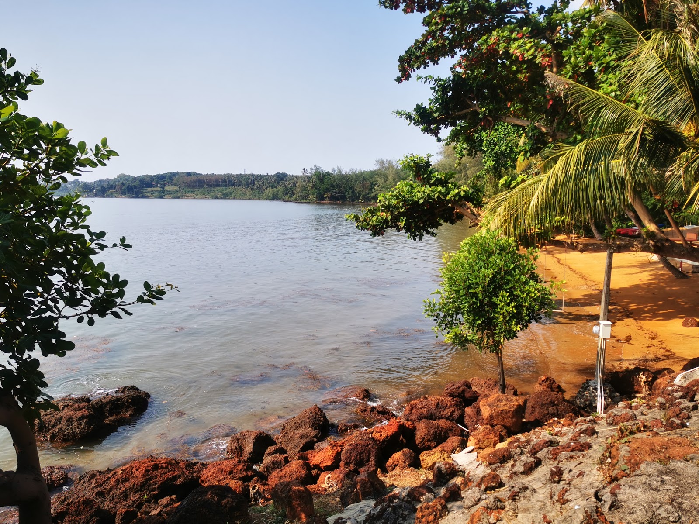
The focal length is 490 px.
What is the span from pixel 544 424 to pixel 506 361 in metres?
5.31

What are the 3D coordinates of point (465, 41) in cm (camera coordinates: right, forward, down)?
(305, 1293, -583)

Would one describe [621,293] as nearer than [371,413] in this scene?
No

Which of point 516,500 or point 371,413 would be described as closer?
point 516,500

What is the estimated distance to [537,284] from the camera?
30.4 ft

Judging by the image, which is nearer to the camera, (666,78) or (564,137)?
(666,78)

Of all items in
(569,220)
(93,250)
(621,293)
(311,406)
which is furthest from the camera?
(621,293)

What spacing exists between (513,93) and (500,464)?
395 inches

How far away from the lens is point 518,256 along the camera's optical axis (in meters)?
9.58

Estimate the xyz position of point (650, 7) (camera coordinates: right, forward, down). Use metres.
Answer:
(6.73, 10.95, -5.69)

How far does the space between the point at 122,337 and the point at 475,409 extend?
1417 centimetres

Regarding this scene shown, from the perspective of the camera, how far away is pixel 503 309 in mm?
8992

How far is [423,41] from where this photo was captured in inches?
523

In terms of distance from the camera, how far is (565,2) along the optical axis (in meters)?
12.5

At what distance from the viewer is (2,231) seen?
3.40 metres

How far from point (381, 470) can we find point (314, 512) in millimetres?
2132

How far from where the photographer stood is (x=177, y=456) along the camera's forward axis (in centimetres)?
952

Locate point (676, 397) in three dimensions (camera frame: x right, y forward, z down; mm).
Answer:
(4510, 6754, 1865)

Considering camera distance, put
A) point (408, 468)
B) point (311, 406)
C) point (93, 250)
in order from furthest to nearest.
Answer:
1. point (311, 406)
2. point (408, 468)
3. point (93, 250)

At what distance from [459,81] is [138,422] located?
11.8 metres

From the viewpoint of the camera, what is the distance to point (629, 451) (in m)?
5.16

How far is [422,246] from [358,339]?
27309mm

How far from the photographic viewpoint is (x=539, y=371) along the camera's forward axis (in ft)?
41.3
